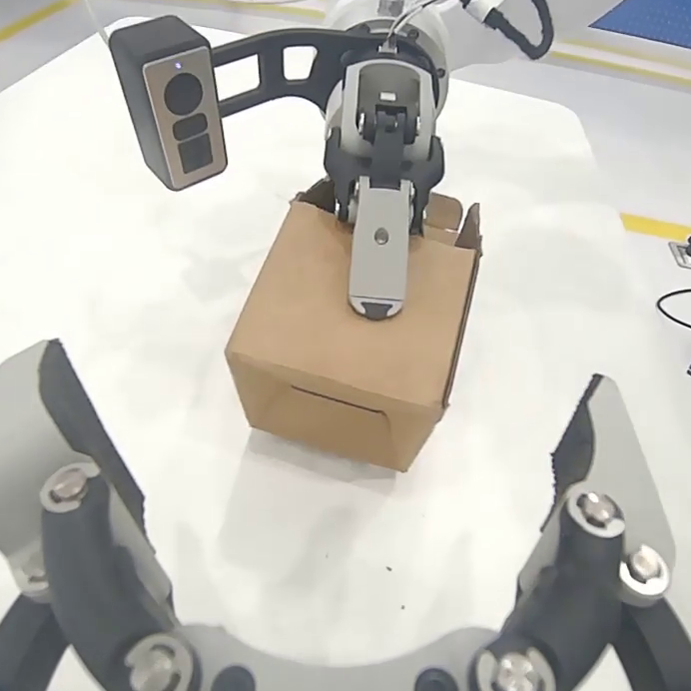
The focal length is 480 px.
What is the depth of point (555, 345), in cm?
31.3
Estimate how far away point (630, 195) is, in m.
1.67
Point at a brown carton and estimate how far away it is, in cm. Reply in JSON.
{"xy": [325, 377], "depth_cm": 17.1}
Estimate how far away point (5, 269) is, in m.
0.29
